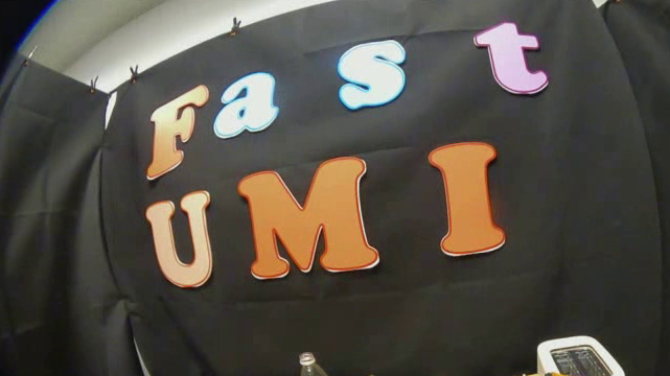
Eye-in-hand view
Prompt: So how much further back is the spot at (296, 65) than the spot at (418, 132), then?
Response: approx. 6.0 inches

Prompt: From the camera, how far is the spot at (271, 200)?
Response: approx. 36.3 inches

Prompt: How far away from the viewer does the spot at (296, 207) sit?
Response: approx. 35.3 inches

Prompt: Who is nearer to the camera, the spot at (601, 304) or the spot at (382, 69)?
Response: the spot at (601, 304)

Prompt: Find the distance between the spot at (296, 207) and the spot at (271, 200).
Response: approx. 3.2 inches

